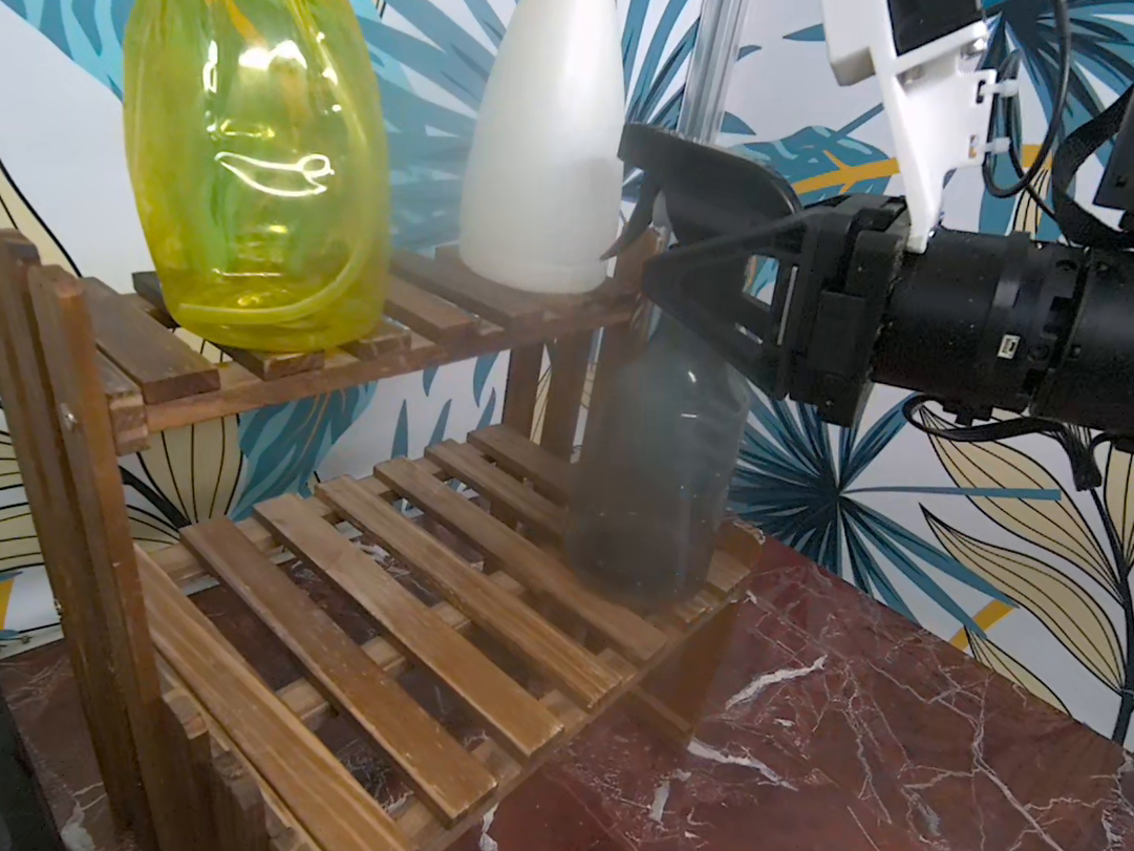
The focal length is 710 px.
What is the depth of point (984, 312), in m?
0.24
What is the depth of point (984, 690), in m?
0.61
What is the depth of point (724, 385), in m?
0.33
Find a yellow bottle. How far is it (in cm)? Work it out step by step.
Position in the image: (250, 101)
Edge pixels: (125, 138), (380, 110)
Size in the image = sqrt((380 - 125)^2 + (138 - 110)^2) = 257 px
Actual size: about 7.8 cm
Depth = focal length * actual size / size in the image = 710 * 7.8 / 257 = 21.5 cm
